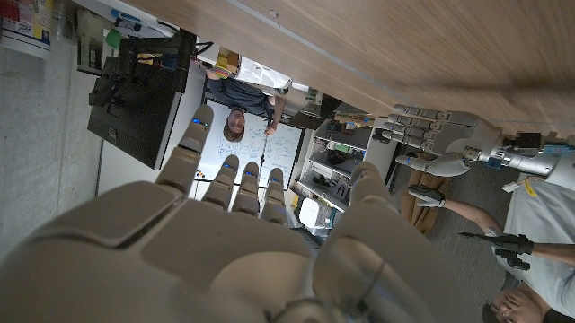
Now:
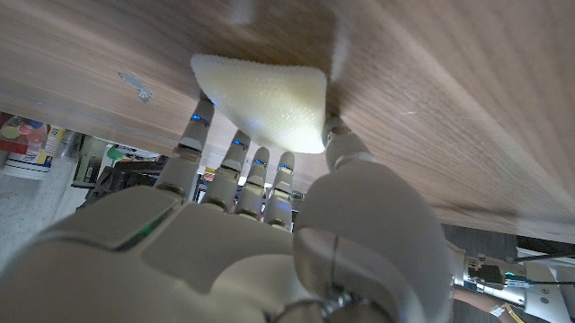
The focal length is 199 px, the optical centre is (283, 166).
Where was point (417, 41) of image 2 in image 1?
out of view
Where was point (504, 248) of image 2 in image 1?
[500, 172]
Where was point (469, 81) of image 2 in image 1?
out of view
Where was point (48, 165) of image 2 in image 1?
[47, 42]
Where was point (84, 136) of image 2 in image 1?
[76, 12]
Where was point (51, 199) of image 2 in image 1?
[59, 90]
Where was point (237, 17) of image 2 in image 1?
out of view
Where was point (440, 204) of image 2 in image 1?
[479, 84]
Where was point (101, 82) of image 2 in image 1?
out of view
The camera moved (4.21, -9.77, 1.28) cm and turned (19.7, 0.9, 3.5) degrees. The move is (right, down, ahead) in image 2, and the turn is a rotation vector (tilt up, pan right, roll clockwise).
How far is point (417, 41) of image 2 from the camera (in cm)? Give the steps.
In image 1: out of view, so can't triangulate
Estimated depth ≈ 7.7 cm
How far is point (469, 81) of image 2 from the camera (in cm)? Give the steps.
In image 1: out of view, so can't triangulate
Estimated depth ≈ 9.0 cm
